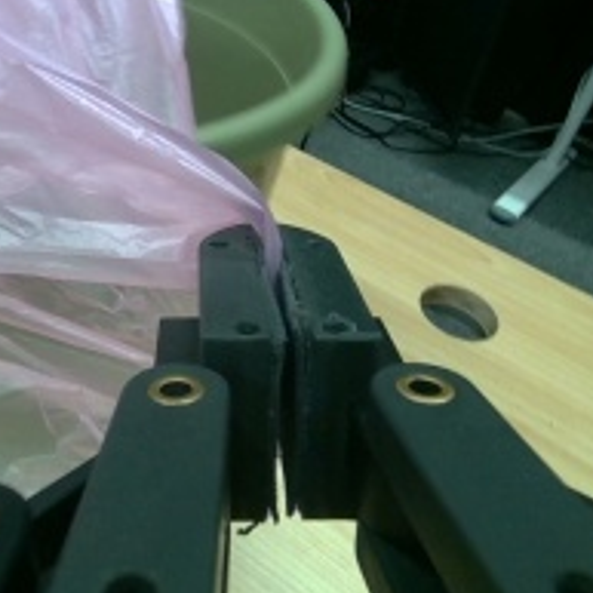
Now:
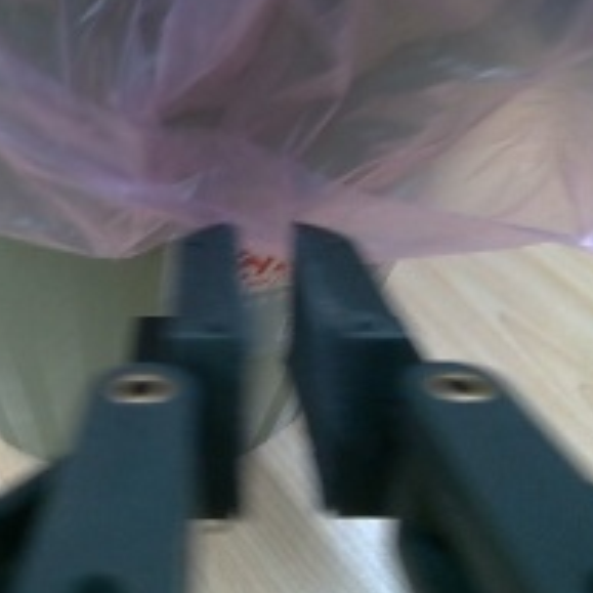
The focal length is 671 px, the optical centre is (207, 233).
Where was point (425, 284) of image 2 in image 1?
hidden
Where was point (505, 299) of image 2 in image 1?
hidden
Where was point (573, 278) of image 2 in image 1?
hidden
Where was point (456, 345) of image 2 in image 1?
hidden
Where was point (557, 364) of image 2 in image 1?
hidden
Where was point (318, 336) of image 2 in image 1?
on the gripper
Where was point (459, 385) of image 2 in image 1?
on the gripper
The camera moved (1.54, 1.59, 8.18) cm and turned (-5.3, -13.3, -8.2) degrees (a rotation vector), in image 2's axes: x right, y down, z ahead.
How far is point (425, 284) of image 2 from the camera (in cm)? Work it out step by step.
In image 1: hidden, so can't triangulate
Estimated depth ≈ 28.3 cm
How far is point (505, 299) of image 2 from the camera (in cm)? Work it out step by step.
In image 1: hidden, so can't triangulate
Estimated depth ≈ 27.9 cm
